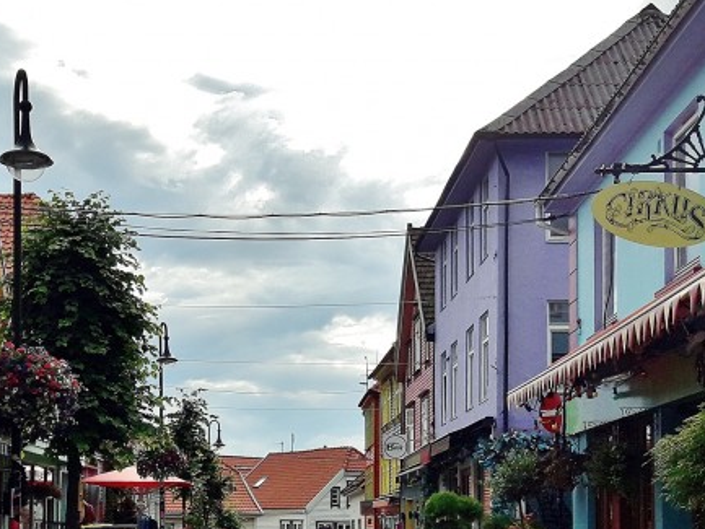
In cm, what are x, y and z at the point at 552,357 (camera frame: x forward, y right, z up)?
(2516, 392, -185)

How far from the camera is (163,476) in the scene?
1267 inches

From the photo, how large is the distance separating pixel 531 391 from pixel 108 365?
828 centimetres

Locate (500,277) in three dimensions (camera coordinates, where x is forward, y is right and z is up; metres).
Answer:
(25.84, 2.96, -0.29)

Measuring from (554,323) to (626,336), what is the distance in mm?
14584

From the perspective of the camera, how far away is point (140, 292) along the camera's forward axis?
21567mm

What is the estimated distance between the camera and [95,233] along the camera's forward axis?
2134 centimetres

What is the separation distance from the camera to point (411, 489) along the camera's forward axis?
42.2 metres

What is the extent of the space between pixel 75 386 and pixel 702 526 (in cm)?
1159

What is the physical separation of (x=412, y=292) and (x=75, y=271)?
2138cm

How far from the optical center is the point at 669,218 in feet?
36.6

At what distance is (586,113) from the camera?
26.9 meters

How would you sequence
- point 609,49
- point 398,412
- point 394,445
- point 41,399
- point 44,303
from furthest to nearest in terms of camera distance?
point 398,412 → point 394,445 → point 609,49 → point 44,303 → point 41,399

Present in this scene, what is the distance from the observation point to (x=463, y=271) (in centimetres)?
3109

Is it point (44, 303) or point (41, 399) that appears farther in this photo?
point (44, 303)

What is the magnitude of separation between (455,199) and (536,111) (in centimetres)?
441

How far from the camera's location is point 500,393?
25221mm

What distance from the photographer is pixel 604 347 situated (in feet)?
39.2

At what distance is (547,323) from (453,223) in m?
7.31

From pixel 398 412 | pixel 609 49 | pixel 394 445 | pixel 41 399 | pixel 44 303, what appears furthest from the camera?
pixel 398 412

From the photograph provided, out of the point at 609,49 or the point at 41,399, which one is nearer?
the point at 41,399

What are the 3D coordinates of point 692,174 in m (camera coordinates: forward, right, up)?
(13.19, 3.41, 0.87)
